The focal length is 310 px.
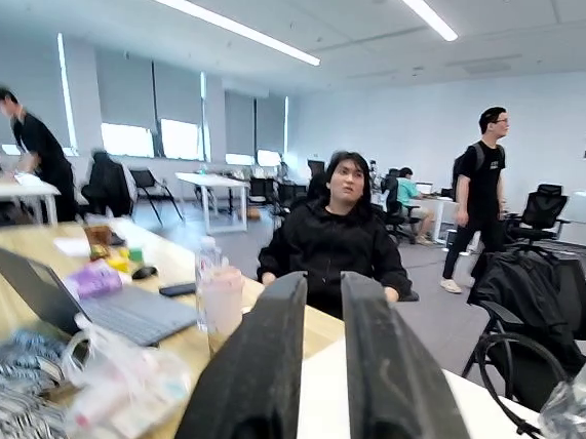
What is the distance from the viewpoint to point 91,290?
2.475 ft

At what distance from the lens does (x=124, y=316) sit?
0.674 m

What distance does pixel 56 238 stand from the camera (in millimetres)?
1118

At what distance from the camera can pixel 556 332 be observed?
95.3 cm

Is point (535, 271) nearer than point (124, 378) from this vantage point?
No

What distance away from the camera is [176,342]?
0.600 m

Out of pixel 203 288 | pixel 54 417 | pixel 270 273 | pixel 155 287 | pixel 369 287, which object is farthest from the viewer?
pixel 270 273

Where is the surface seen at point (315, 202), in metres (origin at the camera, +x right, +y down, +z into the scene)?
(0.083, -0.060, 1.134)

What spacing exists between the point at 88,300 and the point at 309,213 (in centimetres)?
68.3

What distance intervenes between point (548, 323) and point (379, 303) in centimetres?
126.7

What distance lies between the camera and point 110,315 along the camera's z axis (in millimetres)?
675

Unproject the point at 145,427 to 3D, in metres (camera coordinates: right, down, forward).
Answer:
(-0.197, 0.277, 0.404)

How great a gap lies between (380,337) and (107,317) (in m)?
0.749

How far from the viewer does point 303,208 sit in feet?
3.756

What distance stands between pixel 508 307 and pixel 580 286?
29.0cm

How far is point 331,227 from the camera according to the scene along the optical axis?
3.537ft

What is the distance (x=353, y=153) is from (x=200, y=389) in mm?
1097

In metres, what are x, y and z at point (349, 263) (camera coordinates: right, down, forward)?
(0.197, 0.152, 1.058)

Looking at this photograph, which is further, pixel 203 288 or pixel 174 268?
pixel 174 268

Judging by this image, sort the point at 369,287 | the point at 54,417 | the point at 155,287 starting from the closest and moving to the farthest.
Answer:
the point at 369,287 < the point at 54,417 < the point at 155,287

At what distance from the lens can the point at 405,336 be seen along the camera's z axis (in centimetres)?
6.2

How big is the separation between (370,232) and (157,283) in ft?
2.276

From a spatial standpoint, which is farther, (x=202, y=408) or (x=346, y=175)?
(x=346, y=175)
